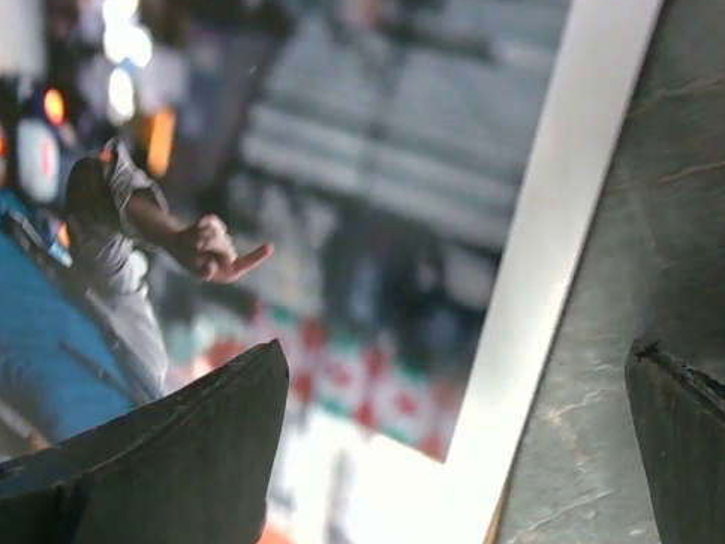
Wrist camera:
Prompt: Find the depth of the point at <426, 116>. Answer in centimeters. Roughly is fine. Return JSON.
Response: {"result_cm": 16}

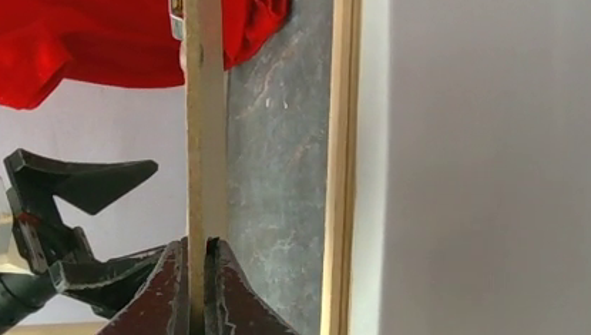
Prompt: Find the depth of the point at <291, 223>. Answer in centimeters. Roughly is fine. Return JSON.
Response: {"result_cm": 58}

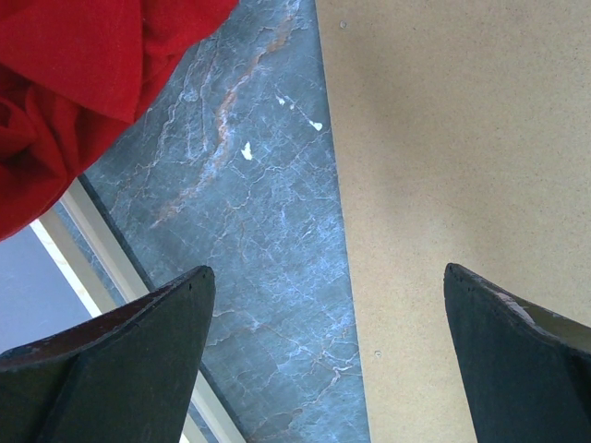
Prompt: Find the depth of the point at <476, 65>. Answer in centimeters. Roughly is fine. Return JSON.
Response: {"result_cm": 18}

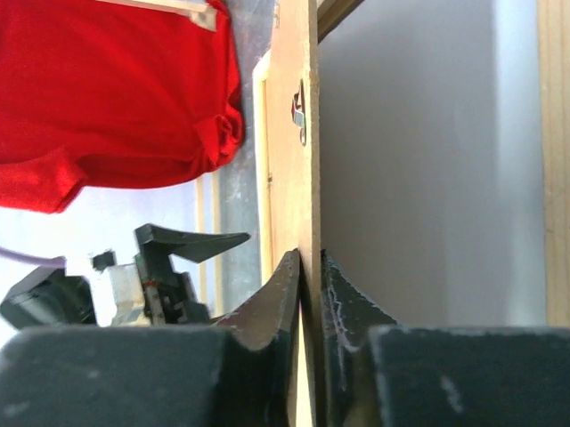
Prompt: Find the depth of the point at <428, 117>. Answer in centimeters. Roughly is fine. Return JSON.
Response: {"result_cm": 19}

